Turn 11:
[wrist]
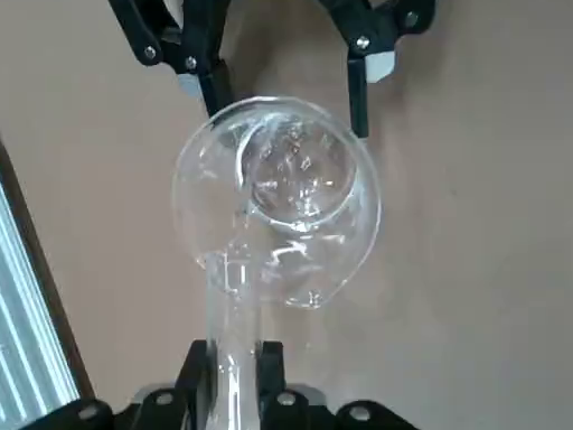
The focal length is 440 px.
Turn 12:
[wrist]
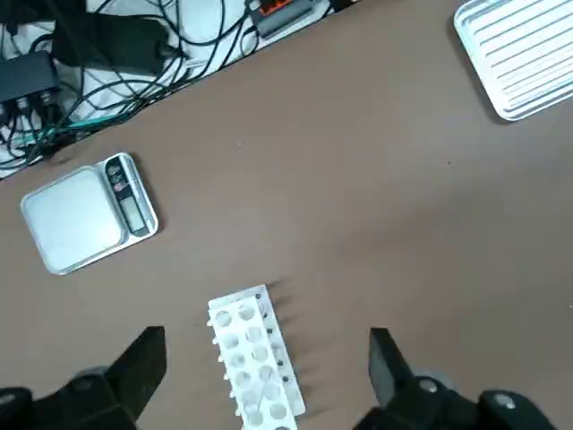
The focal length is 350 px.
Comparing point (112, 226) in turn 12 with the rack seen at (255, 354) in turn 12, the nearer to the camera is the rack seen at (255, 354) in turn 12.
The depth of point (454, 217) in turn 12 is 54.5 cm.
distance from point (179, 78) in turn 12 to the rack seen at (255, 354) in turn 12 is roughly 45.9 cm
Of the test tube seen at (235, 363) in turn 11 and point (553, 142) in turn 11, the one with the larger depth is point (553, 142) in turn 11.
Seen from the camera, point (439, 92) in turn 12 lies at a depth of 54.4 cm.
